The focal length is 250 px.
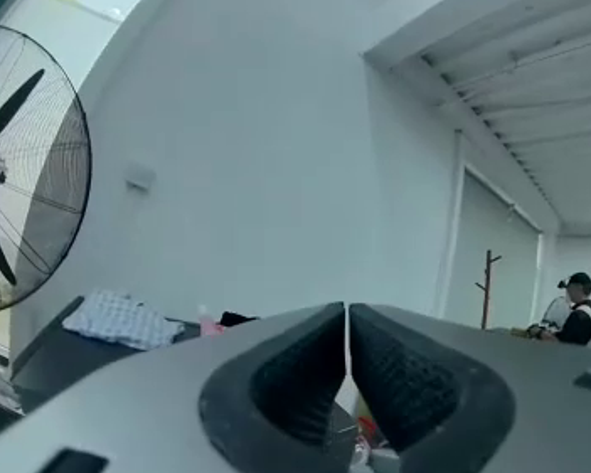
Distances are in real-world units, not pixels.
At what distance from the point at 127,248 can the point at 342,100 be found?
1.422 metres

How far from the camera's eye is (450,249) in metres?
2.011

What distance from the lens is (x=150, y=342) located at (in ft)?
2.054

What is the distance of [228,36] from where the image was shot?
3.574 ft

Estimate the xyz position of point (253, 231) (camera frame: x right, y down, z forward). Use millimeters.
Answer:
(-213, -23, 1313)

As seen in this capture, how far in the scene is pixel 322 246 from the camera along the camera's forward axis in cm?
148.6

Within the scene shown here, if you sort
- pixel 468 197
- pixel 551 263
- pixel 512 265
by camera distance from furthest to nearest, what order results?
pixel 551 263 > pixel 512 265 > pixel 468 197

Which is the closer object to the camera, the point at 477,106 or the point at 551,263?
the point at 477,106

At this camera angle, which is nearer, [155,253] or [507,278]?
[155,253]

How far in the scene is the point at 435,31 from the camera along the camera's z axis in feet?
3.229

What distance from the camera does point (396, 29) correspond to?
1.094 metres

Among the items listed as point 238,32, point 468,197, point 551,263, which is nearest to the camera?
point 238,32

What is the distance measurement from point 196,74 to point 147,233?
77.9 cm

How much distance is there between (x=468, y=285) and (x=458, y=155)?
1.390 m

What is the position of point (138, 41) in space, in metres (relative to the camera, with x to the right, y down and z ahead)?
(-0.809, -0.869, 0.930)

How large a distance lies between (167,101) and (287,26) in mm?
843

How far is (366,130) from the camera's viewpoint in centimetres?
152.3

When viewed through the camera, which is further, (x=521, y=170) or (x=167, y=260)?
(x=521, y=170)

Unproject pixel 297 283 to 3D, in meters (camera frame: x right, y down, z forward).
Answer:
(0.007, 0.262, 1.449)

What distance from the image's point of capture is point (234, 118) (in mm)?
1189

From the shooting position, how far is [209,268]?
1.248 metres

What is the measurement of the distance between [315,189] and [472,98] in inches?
71.90

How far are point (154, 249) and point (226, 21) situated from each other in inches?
48.10
